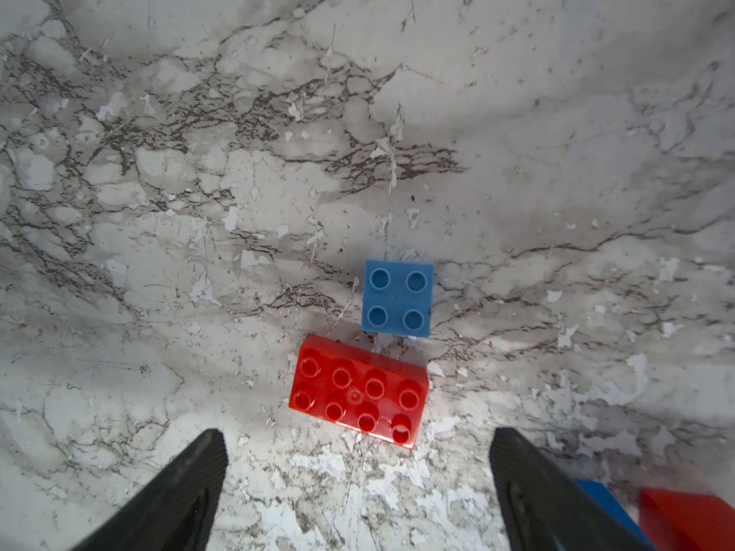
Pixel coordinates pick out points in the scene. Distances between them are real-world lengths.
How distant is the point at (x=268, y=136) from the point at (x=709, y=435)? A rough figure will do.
~251 millimeters
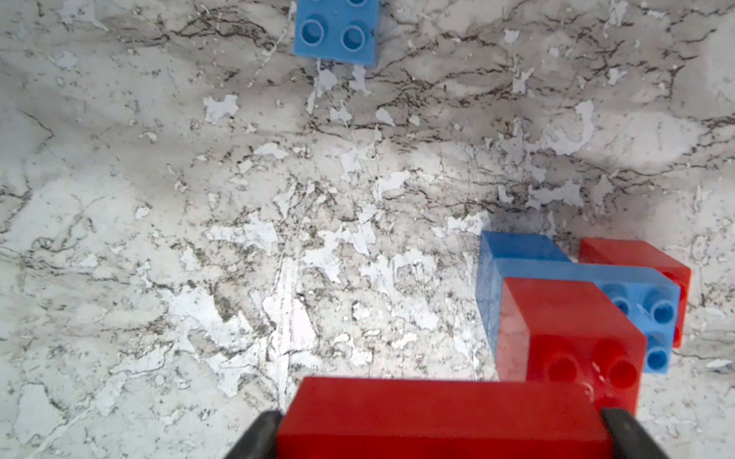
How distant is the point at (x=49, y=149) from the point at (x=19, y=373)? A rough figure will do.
~103 millimeters
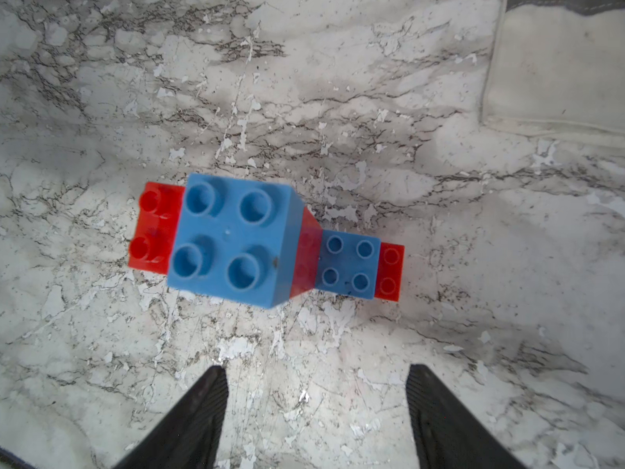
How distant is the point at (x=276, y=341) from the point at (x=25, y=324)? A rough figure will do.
~239 millimeters
